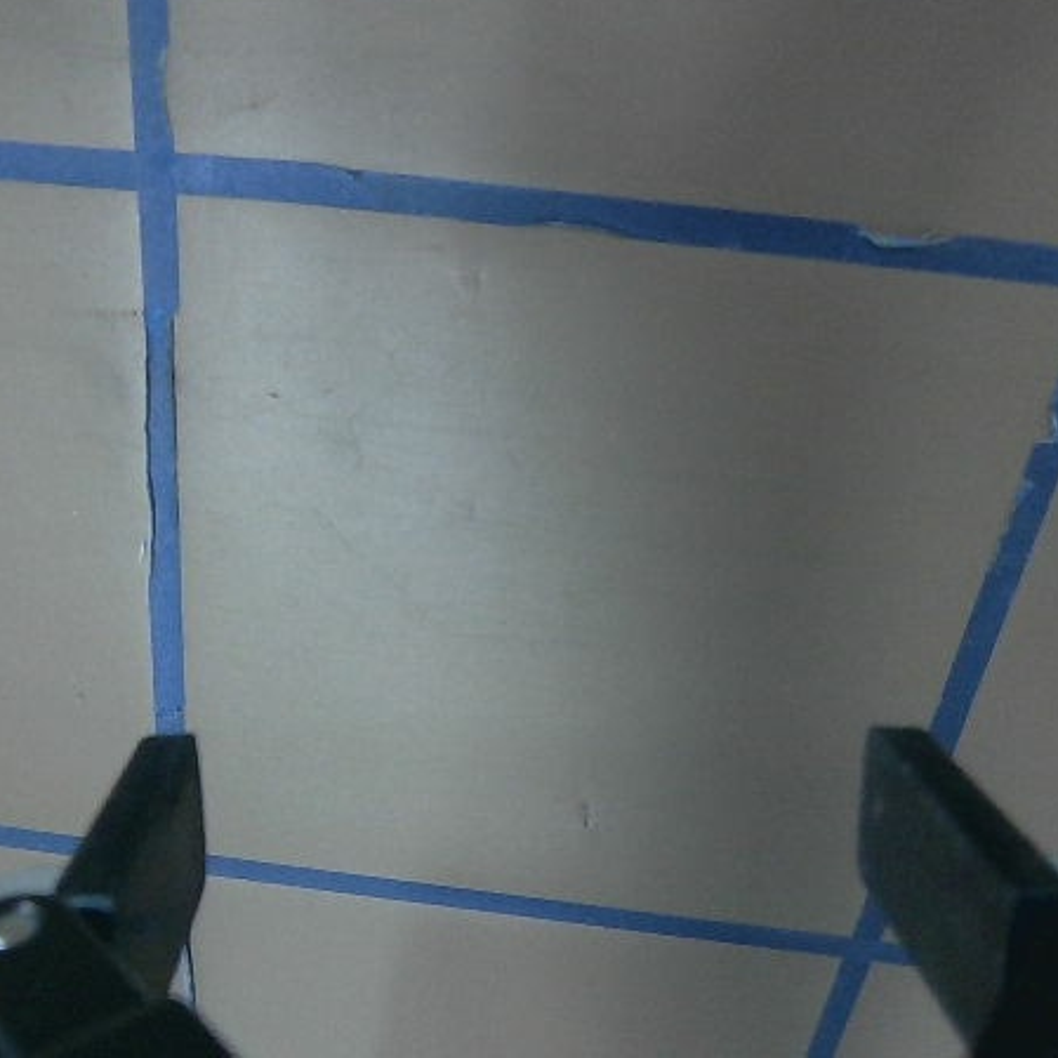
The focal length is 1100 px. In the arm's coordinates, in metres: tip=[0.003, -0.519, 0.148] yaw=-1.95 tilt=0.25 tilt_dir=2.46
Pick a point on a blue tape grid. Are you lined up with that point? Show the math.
Blue tape grid: pixel (166, 175)
Spot straight below the gripper: (544, 393)
Error right in the image ≈ -0.096 m
Error up in the image ≈ 0.058 m
Image right, in the arm's axes = (cos(yaw), sin(yaw)) = (cos(-1.95), sin(-1.95)) = (-0.370, -0.929)
Image up, in the arm's axes = (-sin(yaw), cos(yaw)) = (0.929, -0.370)
Move = error right × image right + error up × image up = -0.096 × (-0.370, -0.929) + 0.058 × (0.929, -0.370) = (0.089, 0.068) m
Goal = tip + move = (0.003, -0.519) + (0.089, 0.068) = (0.092, -0.451) m
Distance to move = √(0.089² + 0.068²) = 0.112 m
Lined up (within 0.02 m)? 0.112 ≥ 0.02, so no
